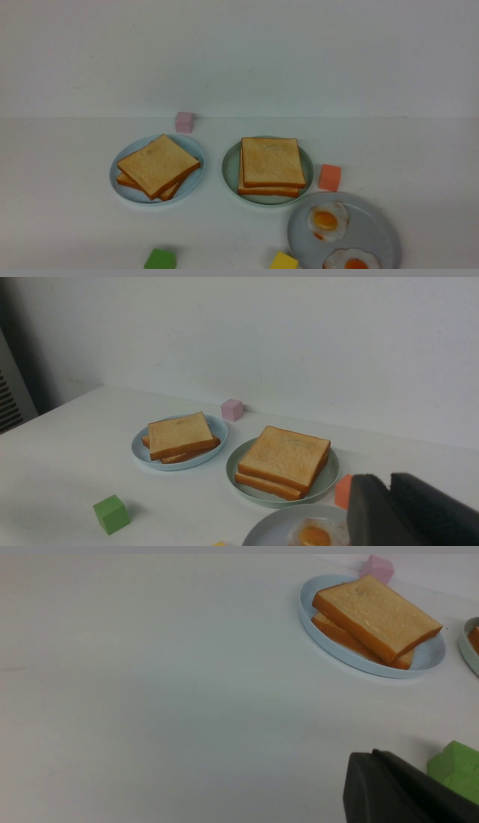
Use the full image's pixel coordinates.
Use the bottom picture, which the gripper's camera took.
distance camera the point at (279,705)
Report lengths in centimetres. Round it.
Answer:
around 30 centimetres
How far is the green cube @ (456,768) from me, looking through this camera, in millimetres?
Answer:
around 257 millimetres
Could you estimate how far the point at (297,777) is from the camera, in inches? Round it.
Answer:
around 10 inches
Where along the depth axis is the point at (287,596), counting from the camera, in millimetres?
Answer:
around 438 millimetres
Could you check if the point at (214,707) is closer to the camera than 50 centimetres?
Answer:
yes
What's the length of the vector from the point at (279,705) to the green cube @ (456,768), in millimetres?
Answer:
around 145 millimetres
